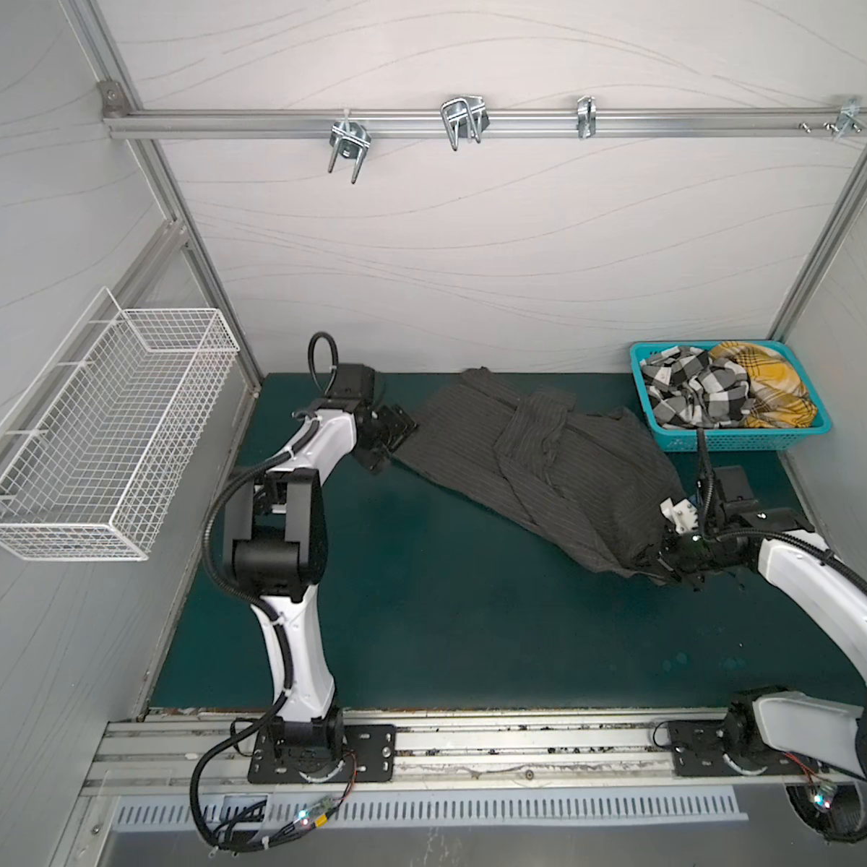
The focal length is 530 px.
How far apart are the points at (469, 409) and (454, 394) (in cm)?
5.3
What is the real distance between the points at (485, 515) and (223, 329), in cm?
56.3
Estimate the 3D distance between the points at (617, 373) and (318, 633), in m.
0.872
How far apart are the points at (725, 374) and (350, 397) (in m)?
0.733
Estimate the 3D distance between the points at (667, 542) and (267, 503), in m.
0.540
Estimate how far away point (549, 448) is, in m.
1.076
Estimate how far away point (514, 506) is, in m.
1.013
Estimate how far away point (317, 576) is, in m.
0.569
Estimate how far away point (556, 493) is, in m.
1.016
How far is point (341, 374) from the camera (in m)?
0.832
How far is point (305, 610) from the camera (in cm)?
57.8
